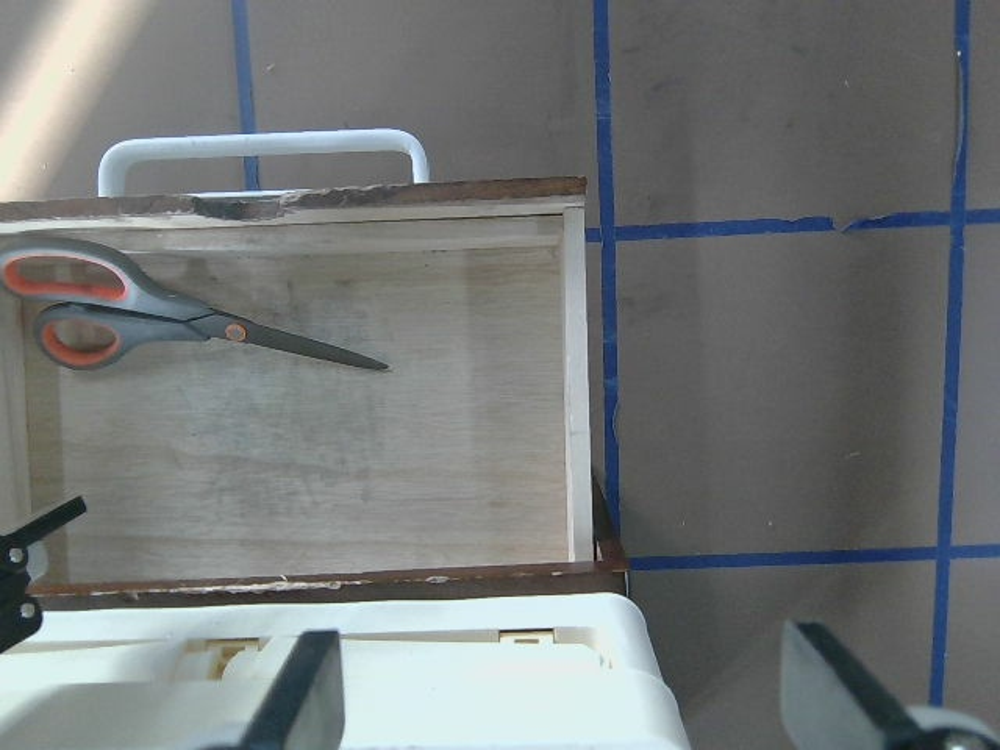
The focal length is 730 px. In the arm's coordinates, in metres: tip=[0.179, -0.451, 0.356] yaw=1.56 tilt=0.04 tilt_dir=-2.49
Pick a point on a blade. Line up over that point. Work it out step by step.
Blade: pixel (213, 327)
Where the gripper would land: (539, 451)
Error right in the image ≈ -0.168 m
Error up in the image ≈ 0.072 m
Image right, in the arm's axes = (cos(yaw), sin(yaw)) = (cos(1.56), sin(1.56)) = (0.011, 1.000)
Image up, in the arm's axes = (-sin(yaw), cos(yaw)) = (-1.000, 0.011)
Move = error right × image right + error up × image up = -0.168 × (0.011, 1.000) + 0.072 × (-1.000, 0.011) = (-0.074, -0.167) m
New position = tip + move = (0.179, -0.451) + (-0.074, -0.167) = (0.105, -0.618) m
Length of the move = √((-0.074)² + (-0.167)²) = 0.183 m
Lined up to begin with (within 0.02 m)? 0.183 ≥ 0.02, so no
